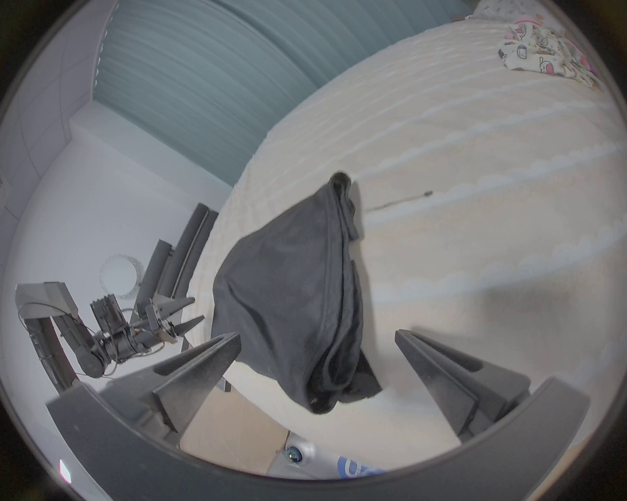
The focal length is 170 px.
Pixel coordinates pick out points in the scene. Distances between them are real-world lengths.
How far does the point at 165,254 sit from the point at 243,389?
2089 millimetres

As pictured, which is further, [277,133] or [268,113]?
[268,113]

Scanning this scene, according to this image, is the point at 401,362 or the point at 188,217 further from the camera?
the point at 188,217

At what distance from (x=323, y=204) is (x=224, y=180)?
243.8 cm

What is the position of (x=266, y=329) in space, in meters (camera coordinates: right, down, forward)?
(-0.049, 0.083, 0.165)

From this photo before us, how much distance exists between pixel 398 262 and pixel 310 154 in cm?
31.9

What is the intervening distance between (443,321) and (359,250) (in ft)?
0.300

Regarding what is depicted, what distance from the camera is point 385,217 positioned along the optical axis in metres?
0.152

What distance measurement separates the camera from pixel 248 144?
161.7 cm

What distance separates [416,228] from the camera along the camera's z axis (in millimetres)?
126

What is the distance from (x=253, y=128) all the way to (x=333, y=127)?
5.312ft

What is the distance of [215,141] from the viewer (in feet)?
5.069

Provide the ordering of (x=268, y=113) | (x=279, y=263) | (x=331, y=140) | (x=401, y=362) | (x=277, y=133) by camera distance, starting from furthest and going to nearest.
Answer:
(x=268, y=113)
(x=277, y=133)
(x=331, y=140)
(x=279, y=263)
(x=401, y=362)

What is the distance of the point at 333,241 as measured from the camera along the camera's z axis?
0.509 ft

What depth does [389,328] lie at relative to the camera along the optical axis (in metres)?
0.108

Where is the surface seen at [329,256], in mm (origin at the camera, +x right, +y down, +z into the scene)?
(15, 5, 154)

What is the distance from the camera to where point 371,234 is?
6.06 inches

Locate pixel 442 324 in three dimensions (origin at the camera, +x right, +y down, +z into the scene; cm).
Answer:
(8.2, 4.7, 8.6)

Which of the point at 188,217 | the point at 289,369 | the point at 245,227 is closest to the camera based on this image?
the point at 289,369

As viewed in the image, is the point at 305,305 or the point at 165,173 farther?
the point at 165,173

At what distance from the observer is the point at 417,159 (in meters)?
0.150

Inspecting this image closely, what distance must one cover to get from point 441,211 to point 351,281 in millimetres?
94

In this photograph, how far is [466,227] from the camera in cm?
9.8
